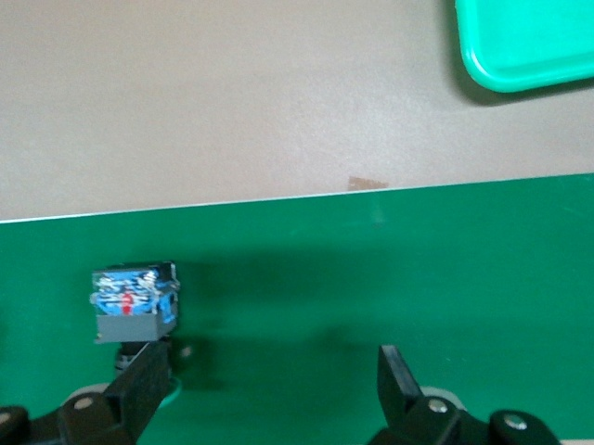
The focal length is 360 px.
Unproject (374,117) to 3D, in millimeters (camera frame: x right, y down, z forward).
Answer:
(55, -79, 264)

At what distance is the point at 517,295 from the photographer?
0.197 meters

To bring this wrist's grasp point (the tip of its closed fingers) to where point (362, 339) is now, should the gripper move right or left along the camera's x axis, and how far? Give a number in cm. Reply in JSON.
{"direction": "right", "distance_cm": 4.7}

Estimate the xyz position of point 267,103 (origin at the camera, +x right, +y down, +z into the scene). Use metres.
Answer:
(-0.024, -0.091, 0.270)

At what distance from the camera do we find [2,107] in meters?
0.285

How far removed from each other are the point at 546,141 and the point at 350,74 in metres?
0.149

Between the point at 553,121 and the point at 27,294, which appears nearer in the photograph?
the point at 27,294

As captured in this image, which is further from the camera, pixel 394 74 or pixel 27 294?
pixel 394 74

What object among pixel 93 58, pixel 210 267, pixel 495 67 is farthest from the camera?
pixel 93 58

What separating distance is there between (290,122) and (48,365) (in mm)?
228

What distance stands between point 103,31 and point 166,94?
6.9 centimetres

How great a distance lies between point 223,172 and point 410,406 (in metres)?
0.213

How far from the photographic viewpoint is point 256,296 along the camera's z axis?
20.9 centimetres

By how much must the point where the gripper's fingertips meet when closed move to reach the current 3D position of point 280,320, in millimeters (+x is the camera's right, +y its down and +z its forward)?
(0, -4, 45)

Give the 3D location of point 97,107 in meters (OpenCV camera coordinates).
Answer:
(-0.158, -0.092, 0.279)

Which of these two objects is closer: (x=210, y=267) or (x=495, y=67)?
(x=210, y=267)

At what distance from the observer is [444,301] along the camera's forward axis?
0.201m

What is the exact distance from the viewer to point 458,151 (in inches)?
10.30

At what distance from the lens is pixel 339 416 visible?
0.210m

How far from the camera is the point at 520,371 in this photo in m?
0.200

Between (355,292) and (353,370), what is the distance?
4.6cm

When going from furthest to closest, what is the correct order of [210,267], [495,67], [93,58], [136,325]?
[93,58] → [495,67] → [210,267] → [136,325]

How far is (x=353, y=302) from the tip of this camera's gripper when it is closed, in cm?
6.0

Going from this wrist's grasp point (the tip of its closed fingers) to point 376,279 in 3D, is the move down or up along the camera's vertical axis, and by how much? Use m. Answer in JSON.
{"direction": "up", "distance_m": 0.028}

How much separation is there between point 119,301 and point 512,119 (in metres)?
0.282

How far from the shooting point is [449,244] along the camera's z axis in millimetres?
198

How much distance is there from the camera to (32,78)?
0.922 ft
